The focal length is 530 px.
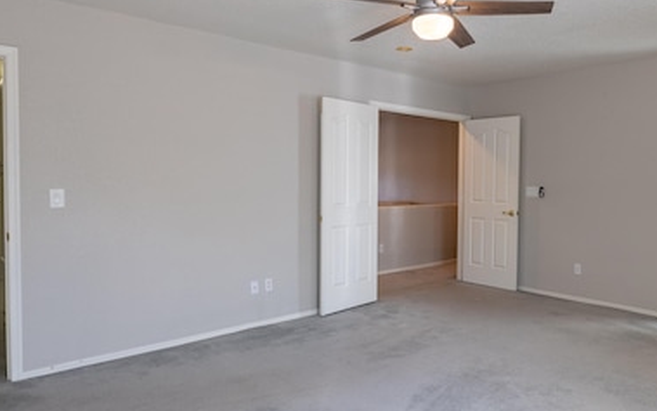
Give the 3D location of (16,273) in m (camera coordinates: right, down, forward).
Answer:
(-1.97, 0.44, 3.71)

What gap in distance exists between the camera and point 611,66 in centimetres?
501

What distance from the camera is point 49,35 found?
381 cm

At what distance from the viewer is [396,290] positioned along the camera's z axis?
6.17 meters

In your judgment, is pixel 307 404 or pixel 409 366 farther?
pixel 409 366

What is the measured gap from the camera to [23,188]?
3.73 m

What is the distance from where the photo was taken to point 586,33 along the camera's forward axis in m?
4.02

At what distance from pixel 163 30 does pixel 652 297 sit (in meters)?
4.90

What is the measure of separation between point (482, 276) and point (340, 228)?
218cm

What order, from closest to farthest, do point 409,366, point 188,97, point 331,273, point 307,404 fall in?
point 307,404, point 409,366, point 188,97, point 331,273

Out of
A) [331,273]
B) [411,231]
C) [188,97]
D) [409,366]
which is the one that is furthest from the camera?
[411,231]

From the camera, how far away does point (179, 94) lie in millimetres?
4322

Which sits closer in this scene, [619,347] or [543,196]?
[619,347]

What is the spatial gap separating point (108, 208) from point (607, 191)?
14.9ft

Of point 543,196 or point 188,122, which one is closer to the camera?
point 188,122

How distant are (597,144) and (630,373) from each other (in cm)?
274

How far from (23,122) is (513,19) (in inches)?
133

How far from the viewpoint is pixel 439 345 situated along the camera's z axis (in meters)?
4.00

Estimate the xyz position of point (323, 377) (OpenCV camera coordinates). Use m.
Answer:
(-0.02, 1.13, 3.45)

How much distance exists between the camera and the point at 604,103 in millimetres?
5100

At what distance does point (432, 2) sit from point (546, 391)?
235 centimetres

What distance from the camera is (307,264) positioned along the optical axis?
16.7 ft

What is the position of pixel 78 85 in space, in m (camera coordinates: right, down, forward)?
(-1.65, -0.80, 3.91)
